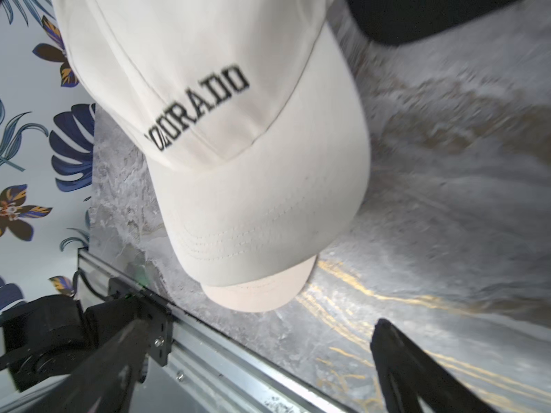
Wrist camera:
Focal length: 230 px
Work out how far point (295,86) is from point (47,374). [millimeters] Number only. 379
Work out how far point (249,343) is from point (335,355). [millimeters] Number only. 95
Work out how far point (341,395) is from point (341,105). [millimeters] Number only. 206
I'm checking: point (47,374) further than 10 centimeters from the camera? yes
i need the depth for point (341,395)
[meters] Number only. 0.193
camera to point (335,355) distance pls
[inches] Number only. 7.7
